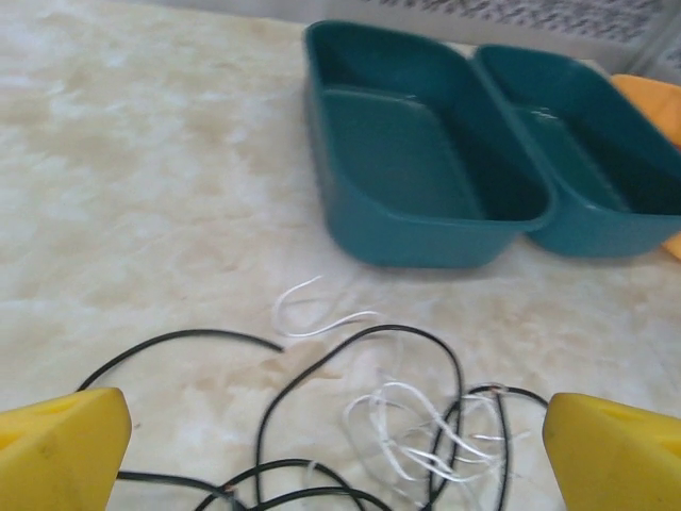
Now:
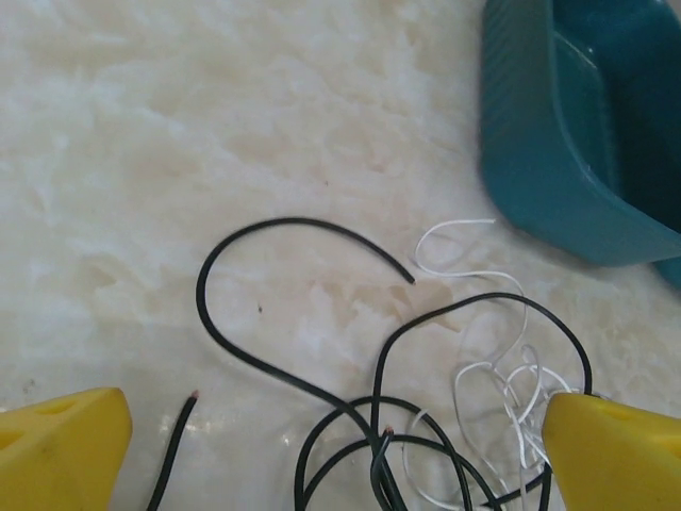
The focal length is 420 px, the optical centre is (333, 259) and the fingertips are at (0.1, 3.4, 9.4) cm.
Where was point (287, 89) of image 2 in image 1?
[135, 238]
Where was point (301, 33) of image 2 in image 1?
[140, 190]
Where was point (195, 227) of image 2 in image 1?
[65, 378]
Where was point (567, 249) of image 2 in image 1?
[435, 266]
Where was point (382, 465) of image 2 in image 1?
out of view
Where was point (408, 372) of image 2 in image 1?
[295, 431]
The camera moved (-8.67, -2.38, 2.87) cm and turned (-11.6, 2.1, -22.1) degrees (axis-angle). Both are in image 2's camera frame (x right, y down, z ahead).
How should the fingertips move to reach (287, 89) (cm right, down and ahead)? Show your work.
Match in image 1: (135, 238)
Lens distortion: small
Corrected for the turn = (135, 238) rotated by (11.6, -2.1, 22.1) degrees = (147, 69)
Shift in x = 147 - 287 = -140 px
Pixels from centre = 147 - 333 = -186 px
Depth = (focal length * move right - pixels from centre * move ahead) / shift = (420 * (-8.67) - (-186) * 2.87) / (-140) = (-3641.4 - (-533.82)) / (-140) = -3107.58 / (-140) = 22.2 cm
Right of the camera = (x - centre x) * depth / focal length = (287 - 333) * 22.2 / 420 = -2.4 cm
Down from the camera = (y - centre y) * depth / focal length = (89 - 259) * 22.2 / 420 = -9.0 cm
Offset = (right, down, depth) - fingertips = (-2.4, -9.0, 22.2) - (0.1, 3.4, 9.4) = (-2.5, -12.4, 12.8) cm
Is that point where the fingertips would close? no
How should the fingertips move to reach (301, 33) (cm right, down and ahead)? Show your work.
Match in image 1: (140, 190)
Lens distortion: small
Corrected for the turn = (140, 190) rotated by (11.6, -2.1, 22.1) degrees = (167, 19)
Shift in x = 167 - 301 = -134 px
Pixels from centre = 167 - 333 = -166 px
Depth = (focal length * move right - pixels from centre * move ahead) / shift = (420 * (-8.67) - (-166) * 2.87) / (-134) = (-3641.4 - (-476.42)) / (-134) = -3164.98 / (-134) = 23.6 cm
Right of the camera = (x - centre x) * depth / focal length = (301 - 333) * 23.6 / 420 = -1.8 cm
Down from the camera = (y - centre y) * depth / focal length = (33 - 259) * 23.6 / 420 = -12.7 cm
Offset = (right, down, depth) - fingertips = (-1.8, -12.7, 23.6) - (0.1, 3.4, 9.4) = (-1.9, -16.1, 14.2) cm
Is that point where the fingertips would close? no
